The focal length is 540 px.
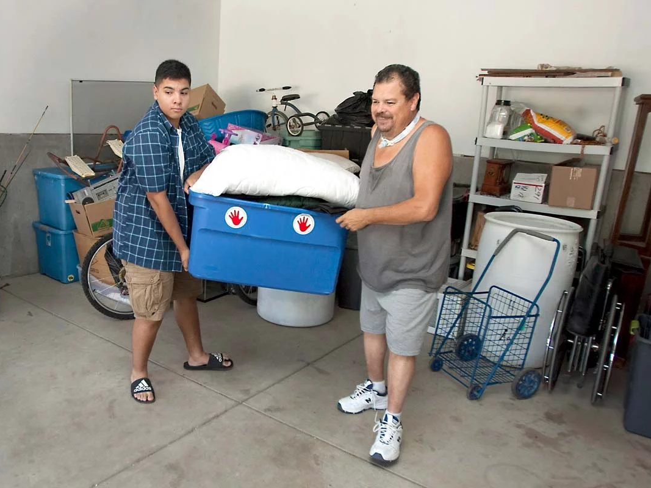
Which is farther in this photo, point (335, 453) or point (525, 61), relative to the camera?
point (525, 61)

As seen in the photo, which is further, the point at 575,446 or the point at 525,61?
the point at 525,61

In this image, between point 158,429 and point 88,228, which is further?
point 88,228

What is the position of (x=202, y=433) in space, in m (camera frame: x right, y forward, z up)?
(-0.52, 2.30, -0.80)

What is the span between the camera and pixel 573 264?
9.63 feet

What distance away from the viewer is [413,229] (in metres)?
2.07

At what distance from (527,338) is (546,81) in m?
1.50

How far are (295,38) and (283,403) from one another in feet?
10.9

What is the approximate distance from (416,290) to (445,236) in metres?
0.24

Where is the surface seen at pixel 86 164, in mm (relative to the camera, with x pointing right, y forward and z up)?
(-1676, 3837, 559)

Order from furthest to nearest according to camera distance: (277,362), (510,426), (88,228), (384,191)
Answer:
(88,228) → (277,362) → (510,426) → (384,191)

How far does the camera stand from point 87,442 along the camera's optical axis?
2192mm

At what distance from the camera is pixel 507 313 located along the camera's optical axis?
2968 mm

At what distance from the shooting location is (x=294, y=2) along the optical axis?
468 centimetres

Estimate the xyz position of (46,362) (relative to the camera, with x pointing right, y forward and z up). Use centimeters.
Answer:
(-143, 281, -61)

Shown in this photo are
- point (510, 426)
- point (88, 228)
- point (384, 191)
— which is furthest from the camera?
point (88, 228)

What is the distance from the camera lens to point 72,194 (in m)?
3.75

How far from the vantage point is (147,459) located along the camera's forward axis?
6.94ft

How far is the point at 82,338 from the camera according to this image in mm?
3093

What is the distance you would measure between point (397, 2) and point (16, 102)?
2.87 m

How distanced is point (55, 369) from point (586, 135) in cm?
338

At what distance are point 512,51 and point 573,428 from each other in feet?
8.29

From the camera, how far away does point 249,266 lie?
2.25 meters
